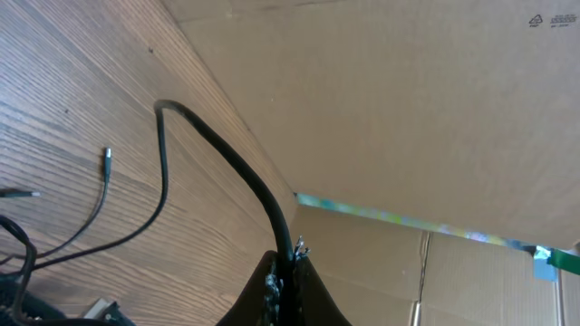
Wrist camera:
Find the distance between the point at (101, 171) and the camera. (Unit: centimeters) roughly 42.6 centimeters
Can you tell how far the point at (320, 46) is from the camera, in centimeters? roughly 46.5 centimeters
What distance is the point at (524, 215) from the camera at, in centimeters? roughly 67.2 centimeters
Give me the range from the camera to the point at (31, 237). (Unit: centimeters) roughly 35.8 centimeters
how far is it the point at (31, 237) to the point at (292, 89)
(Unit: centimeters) roughly 45.3 centimeters
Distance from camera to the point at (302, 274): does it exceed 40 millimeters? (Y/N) Y
